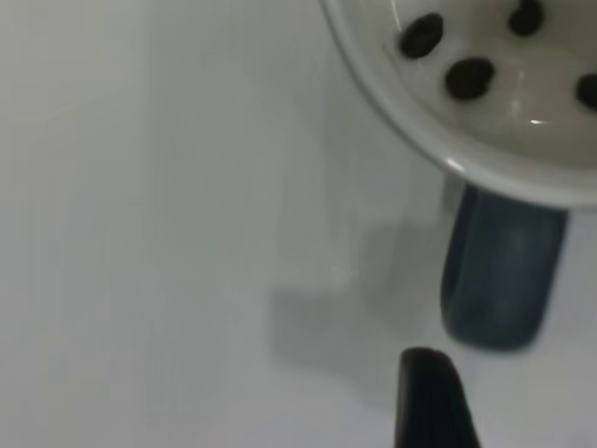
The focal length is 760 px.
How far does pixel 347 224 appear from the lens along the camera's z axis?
21.5cm

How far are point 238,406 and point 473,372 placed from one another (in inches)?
2.82

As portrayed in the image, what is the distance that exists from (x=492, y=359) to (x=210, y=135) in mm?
101

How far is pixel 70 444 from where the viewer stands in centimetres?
25.1

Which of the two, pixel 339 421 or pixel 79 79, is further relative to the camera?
pixel 79 79

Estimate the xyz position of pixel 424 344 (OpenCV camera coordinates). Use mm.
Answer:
(36, 34, 217)

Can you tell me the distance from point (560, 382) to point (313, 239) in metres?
0.079

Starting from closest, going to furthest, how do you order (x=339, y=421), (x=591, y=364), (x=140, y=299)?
(x=339, y=421) → (x=591, y=364) → (x=140, y=299)

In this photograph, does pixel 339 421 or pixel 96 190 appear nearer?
pixel 339 421

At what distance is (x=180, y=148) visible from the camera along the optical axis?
8.64 inches

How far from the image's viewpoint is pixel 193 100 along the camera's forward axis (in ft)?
0.707

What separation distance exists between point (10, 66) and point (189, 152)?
0.058 meters

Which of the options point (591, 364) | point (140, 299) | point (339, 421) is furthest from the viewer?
point (140, 299)

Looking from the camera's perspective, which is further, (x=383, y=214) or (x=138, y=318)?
(x=138, y=318)

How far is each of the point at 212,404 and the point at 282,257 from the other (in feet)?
0.176

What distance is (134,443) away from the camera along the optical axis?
0.246 meters

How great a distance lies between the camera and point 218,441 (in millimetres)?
239

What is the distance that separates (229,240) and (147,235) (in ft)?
0.083

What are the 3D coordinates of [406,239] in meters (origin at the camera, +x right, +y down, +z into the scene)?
(0.030, 0.004, 0.213)

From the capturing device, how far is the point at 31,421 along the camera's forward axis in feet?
0.821

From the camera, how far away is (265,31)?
20.8 cm

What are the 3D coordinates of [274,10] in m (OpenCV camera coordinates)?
(-0.006, -0.057, 0.206)

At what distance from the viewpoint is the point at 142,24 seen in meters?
0.213
